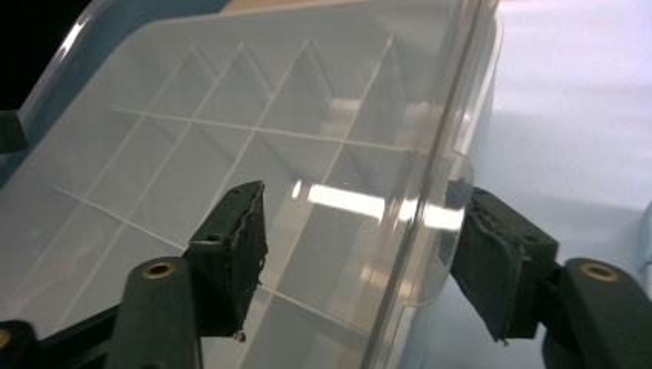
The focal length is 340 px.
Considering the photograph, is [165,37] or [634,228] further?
[165,37]

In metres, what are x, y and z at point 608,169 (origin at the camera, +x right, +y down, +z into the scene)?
(0.141, -0.007, 0.166)

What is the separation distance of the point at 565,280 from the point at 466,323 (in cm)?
10.6

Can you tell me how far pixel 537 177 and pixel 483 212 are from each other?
0.396ft

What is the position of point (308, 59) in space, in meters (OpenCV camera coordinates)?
(-0.011, -0.085, 0.227)

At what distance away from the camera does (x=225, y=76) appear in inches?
9.79

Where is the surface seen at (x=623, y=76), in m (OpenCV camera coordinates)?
(0.168, -0.061, 0.186)

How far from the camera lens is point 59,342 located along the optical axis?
0.062 meters

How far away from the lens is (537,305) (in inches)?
2.76

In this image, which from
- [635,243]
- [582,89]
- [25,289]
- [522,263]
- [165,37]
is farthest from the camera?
[165,37]

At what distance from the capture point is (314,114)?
24.2 cm

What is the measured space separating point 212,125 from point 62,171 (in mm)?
156

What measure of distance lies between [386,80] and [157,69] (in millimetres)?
234

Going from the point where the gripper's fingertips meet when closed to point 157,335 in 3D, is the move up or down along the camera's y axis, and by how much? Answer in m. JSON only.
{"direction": "down", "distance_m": 0.017}

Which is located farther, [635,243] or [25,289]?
[25,289]

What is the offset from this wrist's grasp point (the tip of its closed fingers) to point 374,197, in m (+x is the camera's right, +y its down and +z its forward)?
(0.020, 0.001, 0.083)

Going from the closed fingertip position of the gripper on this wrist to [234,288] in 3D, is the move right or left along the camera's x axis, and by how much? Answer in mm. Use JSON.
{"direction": "left", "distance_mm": 29}

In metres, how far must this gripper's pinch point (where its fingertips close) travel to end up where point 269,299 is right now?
0.061

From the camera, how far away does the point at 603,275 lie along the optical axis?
65 millimetres

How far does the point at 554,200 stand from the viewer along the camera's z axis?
16.9 centimetres

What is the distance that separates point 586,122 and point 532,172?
0.137ft

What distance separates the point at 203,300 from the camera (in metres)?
0.073

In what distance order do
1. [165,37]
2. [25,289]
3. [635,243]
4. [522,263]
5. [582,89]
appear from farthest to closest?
[165,37] > [25,289] > [582,89] > [635,243] > [522,263]

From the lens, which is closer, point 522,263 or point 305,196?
point 522,263

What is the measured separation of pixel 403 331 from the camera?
0.095 metres

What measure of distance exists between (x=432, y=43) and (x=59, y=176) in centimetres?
30.3

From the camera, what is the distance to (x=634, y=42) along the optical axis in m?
0.194
